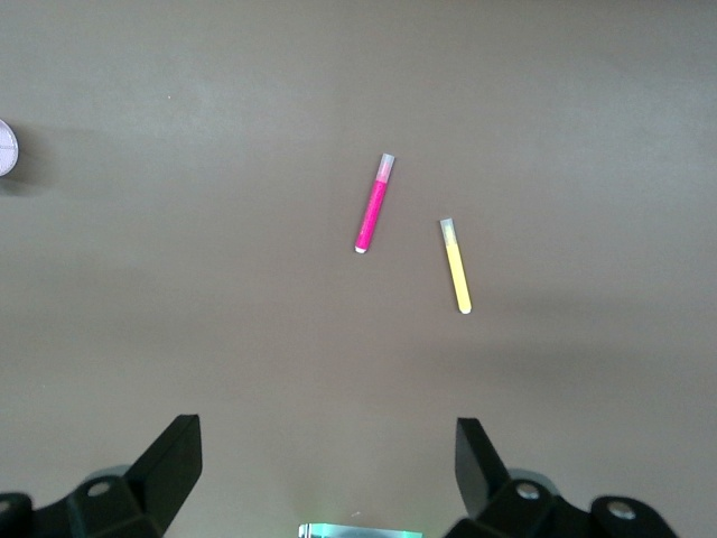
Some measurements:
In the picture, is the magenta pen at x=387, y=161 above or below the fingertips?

Above

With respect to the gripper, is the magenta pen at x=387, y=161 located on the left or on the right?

Right

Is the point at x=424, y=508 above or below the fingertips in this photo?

Below

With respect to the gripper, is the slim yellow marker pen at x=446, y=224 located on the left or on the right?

Right

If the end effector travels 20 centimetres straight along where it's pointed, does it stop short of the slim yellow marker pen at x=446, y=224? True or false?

True

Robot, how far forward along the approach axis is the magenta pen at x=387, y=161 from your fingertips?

About 0.419 metres

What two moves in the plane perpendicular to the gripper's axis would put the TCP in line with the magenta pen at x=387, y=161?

Right: 0.048 metres, up: 0.153 metres

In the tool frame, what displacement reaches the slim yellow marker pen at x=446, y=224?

Right: 0.128 metres, up: 0.072 metres, forward: 0.423 metres

